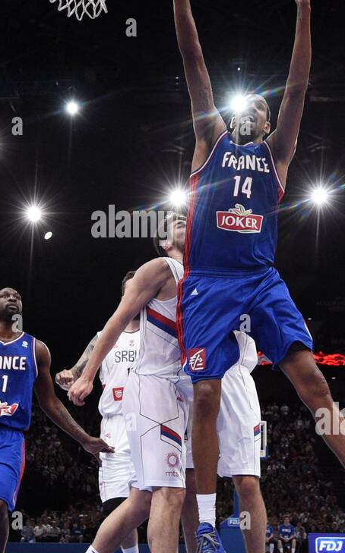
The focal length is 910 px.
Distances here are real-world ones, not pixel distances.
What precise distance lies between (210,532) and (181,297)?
3.79ft

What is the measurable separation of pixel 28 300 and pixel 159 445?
21.3m

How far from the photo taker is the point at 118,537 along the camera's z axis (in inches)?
200

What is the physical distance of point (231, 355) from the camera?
4.46 m

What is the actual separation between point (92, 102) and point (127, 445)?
511 inches

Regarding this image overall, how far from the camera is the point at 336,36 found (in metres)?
16.4

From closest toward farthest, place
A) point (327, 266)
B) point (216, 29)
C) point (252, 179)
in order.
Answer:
point (252, 179) < point (216, 29) < point (327, 266)

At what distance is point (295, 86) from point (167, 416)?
5.87 ft

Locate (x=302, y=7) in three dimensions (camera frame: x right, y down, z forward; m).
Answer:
(0.65, -1.36, 4.61)

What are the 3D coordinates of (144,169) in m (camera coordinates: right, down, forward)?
(-0.70, -2.63, 22.37)

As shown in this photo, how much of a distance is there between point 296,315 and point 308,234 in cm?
2029

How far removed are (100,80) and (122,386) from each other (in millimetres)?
11796

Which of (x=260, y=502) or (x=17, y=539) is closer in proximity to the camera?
(x=260, y=502)

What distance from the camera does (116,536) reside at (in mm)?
5064

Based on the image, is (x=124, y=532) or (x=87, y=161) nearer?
(x=124, y=532)

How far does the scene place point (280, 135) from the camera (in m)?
4.74

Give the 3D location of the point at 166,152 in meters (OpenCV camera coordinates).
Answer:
(-0.14, -2.97, 21.87)

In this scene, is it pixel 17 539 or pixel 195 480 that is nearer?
pixel 195 480

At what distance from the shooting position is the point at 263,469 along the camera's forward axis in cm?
2423

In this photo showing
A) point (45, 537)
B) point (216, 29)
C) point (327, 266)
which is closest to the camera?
point (216, 29)

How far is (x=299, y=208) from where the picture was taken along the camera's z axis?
75.6 feet

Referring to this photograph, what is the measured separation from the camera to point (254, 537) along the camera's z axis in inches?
190

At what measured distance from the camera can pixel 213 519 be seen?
4298 millimetres
